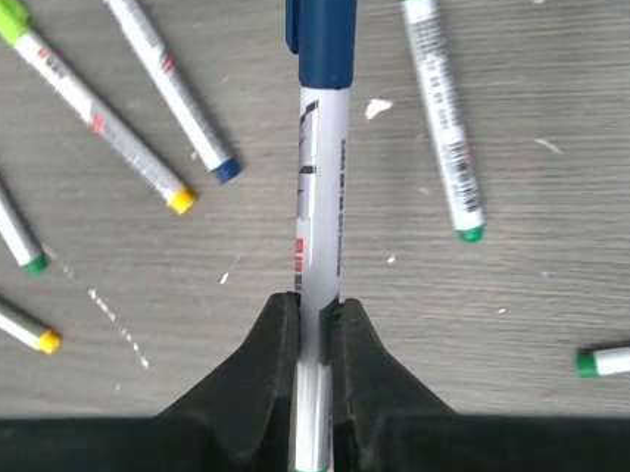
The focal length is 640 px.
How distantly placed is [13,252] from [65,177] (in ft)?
0.158

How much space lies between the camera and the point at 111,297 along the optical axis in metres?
0.319

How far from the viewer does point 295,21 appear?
0.123m

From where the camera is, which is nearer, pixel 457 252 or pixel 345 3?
pixel 345 3

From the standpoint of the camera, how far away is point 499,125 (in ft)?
0.767

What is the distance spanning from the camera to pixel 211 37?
0.834 ft

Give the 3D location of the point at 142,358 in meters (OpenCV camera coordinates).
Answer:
(-0.088, 0.063, 0.328)

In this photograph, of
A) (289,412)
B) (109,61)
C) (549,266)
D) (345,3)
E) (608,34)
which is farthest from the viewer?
(109,61)

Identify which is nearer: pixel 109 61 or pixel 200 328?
pixel 109 61

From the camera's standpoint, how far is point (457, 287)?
0.262m

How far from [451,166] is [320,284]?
119 millimetres

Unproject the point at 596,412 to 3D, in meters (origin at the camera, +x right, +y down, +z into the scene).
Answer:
(0.118, 0.074, 0.264)

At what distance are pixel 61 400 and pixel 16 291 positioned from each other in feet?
0.223

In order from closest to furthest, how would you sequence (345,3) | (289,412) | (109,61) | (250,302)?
(289,412) < (345,3) < (109,61) < (250,302)

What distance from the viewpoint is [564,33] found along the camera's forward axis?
21.6 cm

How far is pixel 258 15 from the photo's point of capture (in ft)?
0.805

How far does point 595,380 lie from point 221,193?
176mm

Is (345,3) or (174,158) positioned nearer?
(345,3)

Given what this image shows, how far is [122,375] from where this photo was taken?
33.6 cm

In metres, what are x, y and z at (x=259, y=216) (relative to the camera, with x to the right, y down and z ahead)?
(-0.024, -0.008, 0.277)

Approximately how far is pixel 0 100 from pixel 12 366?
0.152 meters

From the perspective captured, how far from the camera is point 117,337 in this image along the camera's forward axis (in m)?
0.327
